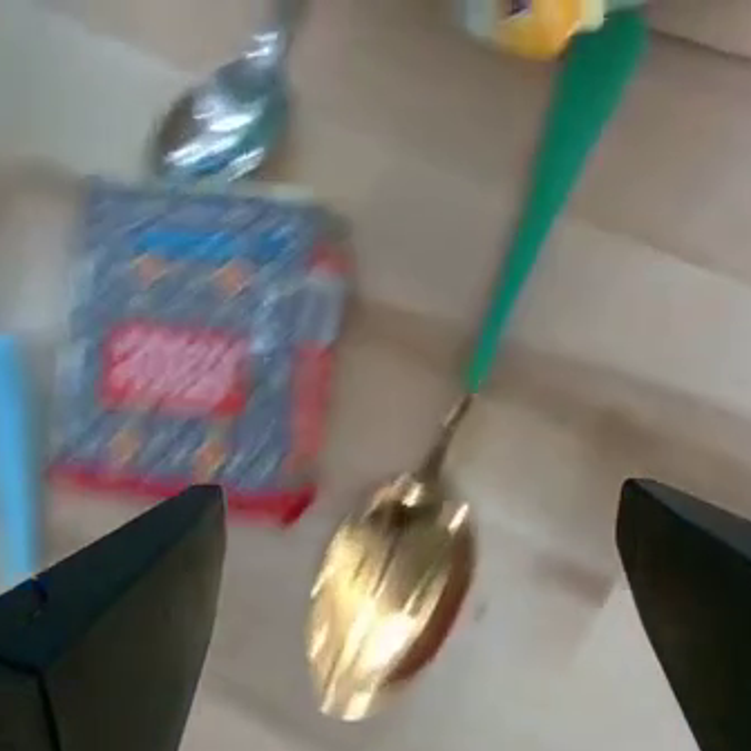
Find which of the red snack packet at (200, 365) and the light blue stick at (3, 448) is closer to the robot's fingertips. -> Should be the red snack packet.
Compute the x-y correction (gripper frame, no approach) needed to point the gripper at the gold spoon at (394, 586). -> To center the gold spoon at (394, 586) on the tool axis, the gripper moves 0.4 centimetres left and 5.8 centimetres down.
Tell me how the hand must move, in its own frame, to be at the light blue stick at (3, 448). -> Move 12.6 centimetres left, 4.0 centimetres down and 11.2 centimetres forward.
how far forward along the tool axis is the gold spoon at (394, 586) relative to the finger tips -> 6.5 centimetres along the approach axis.
